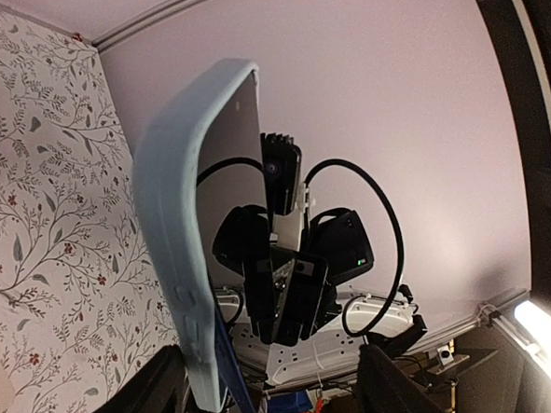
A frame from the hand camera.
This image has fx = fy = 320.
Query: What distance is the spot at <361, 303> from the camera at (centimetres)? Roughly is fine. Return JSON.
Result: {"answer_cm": 39}
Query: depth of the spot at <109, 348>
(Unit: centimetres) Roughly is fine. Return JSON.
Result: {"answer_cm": 37}
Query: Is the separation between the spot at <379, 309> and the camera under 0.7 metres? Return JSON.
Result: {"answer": true}
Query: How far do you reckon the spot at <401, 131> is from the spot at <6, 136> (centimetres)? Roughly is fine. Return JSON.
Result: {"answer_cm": 73}
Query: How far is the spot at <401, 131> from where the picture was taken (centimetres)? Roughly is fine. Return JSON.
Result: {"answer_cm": 67}
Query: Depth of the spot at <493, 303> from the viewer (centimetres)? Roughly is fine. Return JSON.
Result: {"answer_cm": 76}
